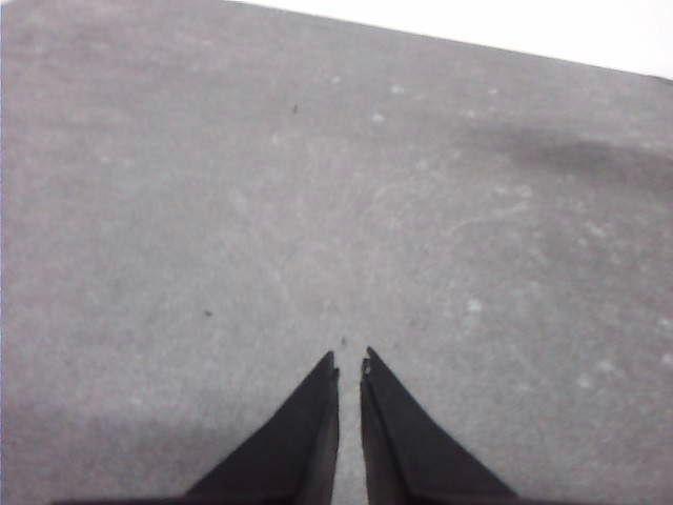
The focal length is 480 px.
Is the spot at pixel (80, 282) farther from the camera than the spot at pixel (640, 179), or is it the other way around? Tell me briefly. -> Looks like the spot at pixel (640, 179).
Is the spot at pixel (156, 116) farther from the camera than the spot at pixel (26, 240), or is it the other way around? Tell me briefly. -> Looks like the spot at pixel (156, 116).
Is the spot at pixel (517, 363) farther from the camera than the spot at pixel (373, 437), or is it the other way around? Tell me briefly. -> Looks like the spot at pixel (517, 363).
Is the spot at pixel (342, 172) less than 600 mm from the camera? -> Yes.
